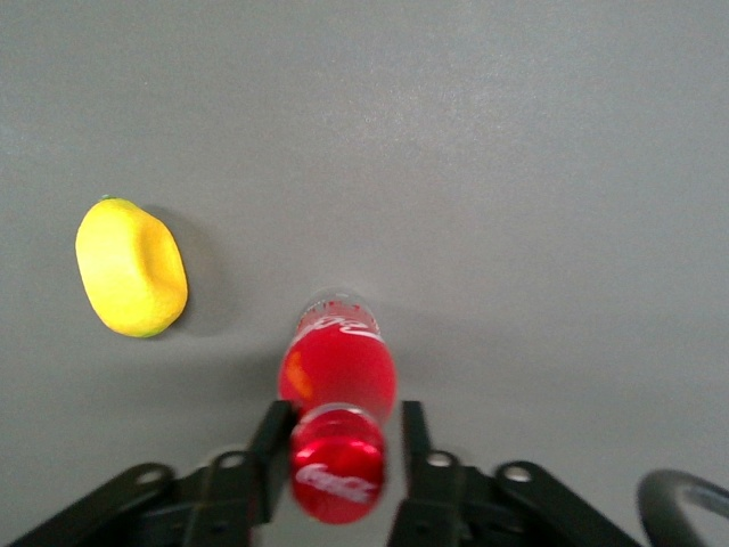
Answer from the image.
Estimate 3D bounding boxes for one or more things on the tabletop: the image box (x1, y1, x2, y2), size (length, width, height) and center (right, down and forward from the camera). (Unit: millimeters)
yellow lemon: [75, 197, 188, 337]; [79, 42, 53]; [-132, -5, 260] mm

